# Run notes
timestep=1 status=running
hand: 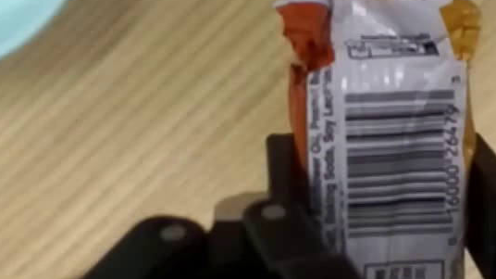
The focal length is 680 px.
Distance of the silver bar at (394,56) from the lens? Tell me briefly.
14.0 centimetres, roughly.
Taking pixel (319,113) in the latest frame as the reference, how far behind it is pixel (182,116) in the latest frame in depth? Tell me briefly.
Around 10.5 centimetres, I think.
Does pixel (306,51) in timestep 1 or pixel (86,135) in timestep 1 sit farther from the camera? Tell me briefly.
Pixel (86,135) in timestep 1 sits farther back.
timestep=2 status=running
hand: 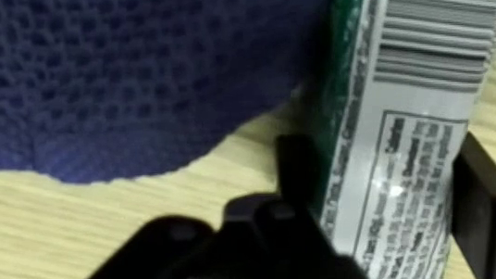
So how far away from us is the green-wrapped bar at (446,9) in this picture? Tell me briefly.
Maybe 13.4 centimetres.
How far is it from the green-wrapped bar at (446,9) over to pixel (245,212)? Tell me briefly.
Somewhere around 5.7 centimetres.
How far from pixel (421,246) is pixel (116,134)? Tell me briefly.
Looks like 7.6 centimetres.
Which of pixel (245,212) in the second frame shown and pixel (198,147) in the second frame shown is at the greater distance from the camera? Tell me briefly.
Pixel (198,147) in the second frame shown lies farther out.
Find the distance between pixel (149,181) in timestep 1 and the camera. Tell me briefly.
That's 25.3 centimetres.
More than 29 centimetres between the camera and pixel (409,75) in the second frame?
no
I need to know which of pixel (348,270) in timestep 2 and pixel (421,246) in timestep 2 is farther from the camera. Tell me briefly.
Pixel (421,246) in timestep 2 is farther.
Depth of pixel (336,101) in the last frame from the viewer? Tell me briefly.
Around 14.5 centimetres.
